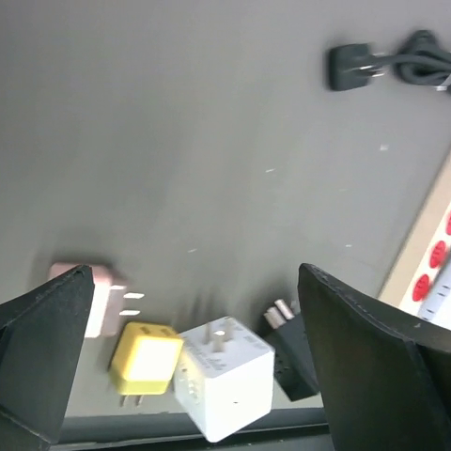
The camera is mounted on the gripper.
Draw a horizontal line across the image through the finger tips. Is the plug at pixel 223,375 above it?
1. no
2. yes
1. no
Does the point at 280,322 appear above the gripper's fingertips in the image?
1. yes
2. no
2. no
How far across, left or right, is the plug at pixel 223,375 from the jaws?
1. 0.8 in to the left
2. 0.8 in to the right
2. 0.8 in to the right
